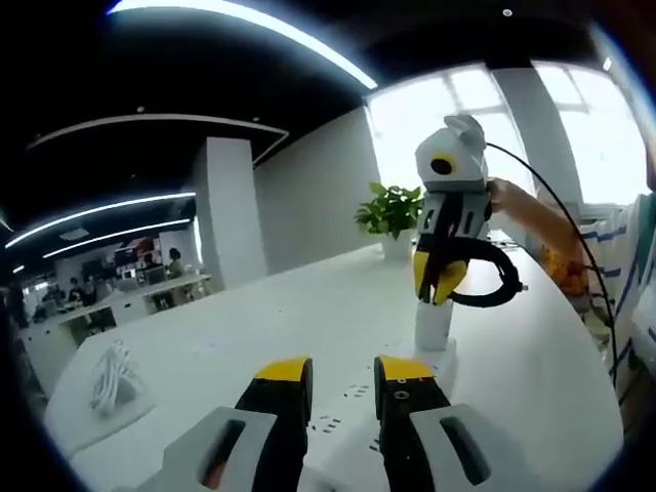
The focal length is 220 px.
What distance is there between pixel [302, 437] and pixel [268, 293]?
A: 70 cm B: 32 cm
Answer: A
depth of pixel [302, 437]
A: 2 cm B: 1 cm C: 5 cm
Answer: C
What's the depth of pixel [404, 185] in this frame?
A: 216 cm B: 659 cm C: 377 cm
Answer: A
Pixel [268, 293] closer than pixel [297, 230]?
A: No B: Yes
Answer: B
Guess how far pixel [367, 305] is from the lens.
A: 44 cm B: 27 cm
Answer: A
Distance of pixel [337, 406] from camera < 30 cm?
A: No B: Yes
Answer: B
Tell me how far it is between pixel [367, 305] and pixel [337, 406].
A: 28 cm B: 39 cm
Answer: A
